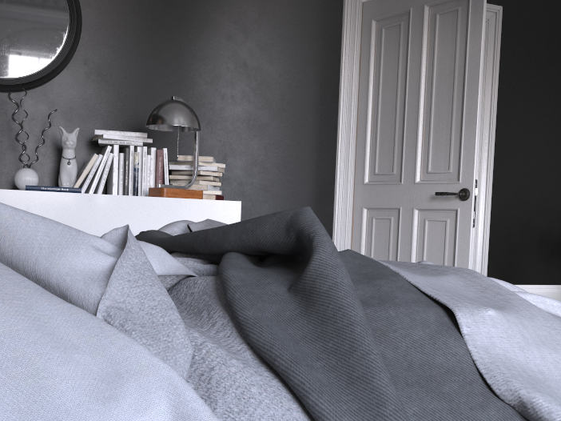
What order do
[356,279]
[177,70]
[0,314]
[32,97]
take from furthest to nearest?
[177,70], [32,97], [356,279], [0,314]

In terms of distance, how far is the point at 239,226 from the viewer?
49.8 inches

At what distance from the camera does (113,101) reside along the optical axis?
4.58 metres

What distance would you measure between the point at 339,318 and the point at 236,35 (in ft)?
13.8

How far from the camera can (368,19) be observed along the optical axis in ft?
17.0

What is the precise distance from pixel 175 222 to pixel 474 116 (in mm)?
2492

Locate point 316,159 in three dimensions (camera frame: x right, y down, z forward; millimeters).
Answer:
(255, -362, 5122)

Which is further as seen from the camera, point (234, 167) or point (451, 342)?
point (234, 167)

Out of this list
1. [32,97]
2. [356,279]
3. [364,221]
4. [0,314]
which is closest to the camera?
[0,314]

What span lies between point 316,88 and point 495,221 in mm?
1866

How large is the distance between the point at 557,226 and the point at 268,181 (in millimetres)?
2630

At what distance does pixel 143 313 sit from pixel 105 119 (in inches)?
151

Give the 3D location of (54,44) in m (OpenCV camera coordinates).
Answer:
(-1.38, -1.01, 4.42)

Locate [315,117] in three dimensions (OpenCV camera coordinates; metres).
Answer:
(0.25, -0.66, 5.12)

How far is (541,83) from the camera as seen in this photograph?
232 inches

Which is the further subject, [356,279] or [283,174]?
[283,174]

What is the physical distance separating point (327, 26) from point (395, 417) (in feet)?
15.2

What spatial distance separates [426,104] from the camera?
4744 millimetres

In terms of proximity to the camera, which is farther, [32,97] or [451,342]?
[32,97]

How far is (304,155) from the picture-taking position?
16.7 feet

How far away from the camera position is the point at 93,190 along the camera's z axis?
4.19m

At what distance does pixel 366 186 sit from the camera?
5.13 metres

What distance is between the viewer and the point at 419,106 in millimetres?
4757
